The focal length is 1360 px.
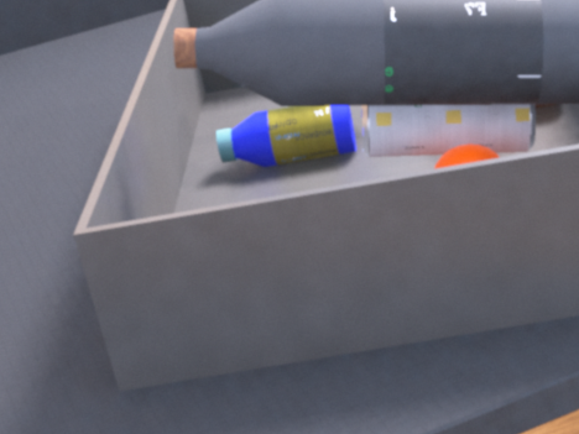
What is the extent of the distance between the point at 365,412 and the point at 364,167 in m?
0.387

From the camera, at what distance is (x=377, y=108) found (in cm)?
104.3

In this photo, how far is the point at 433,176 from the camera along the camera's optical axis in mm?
860

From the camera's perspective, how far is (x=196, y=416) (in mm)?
884

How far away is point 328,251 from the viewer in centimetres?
88.5

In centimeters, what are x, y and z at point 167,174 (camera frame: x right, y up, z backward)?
(-10.6, 3.7, -118.9)

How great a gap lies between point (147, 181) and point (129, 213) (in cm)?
8.8

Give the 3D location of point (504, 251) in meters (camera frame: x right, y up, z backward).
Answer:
(0.140, -0.023, -0.881)

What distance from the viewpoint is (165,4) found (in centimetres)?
183.8

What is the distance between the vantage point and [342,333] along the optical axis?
2.984 feet

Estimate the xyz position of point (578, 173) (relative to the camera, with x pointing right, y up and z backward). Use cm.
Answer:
(18.4, 2.8, -85.6)

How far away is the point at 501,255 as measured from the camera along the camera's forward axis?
88.2cm

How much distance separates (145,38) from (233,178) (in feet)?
1.783

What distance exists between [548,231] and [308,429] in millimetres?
201

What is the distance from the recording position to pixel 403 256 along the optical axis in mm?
884

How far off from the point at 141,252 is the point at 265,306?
89 mm

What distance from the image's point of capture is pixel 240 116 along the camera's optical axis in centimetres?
138.0
